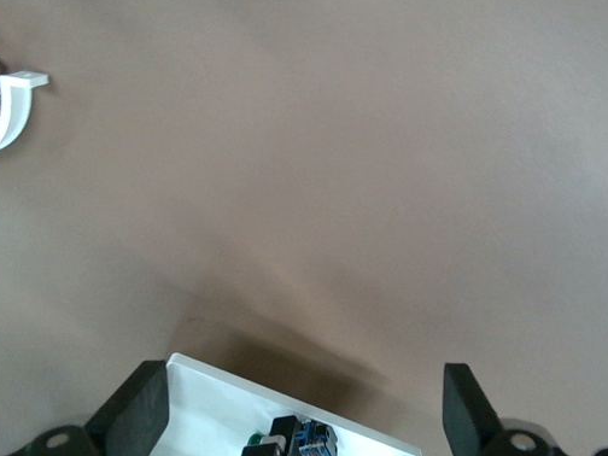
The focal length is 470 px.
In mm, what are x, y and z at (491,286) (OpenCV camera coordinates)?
(178, 55, 433)

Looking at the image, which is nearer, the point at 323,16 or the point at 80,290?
the point at 323,16

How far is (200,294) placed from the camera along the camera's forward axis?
49.3 cm

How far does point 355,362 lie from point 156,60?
1.161ft

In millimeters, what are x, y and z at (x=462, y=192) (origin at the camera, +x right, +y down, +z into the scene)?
(136, -31, 392)

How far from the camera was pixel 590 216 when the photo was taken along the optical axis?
38.3cm

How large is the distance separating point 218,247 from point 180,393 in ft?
0.45

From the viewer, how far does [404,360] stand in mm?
495

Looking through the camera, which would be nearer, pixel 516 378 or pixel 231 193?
pixel 231 193

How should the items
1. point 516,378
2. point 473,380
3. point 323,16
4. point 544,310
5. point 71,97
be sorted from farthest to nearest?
point 516,378 → point 544,310 → point 71,97 → point 323,16 → point 473,380

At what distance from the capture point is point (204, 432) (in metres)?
0.46

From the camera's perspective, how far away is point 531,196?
15.06 inches

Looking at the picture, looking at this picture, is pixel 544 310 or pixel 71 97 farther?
pixel 544 310

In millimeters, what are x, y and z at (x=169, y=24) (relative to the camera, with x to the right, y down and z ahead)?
(-104, -158, 364)

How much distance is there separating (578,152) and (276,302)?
1.011 ft

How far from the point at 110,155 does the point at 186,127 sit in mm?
80

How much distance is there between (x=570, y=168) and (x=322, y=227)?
0.707 feet

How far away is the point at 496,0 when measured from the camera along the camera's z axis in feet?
1.04

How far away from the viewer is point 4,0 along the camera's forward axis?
1.233 ft

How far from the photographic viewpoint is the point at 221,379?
415 millimetres

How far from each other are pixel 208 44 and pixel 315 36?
0.09 meters

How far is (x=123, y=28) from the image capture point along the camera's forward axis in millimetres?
371

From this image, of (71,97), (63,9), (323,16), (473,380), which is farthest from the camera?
(71,97)
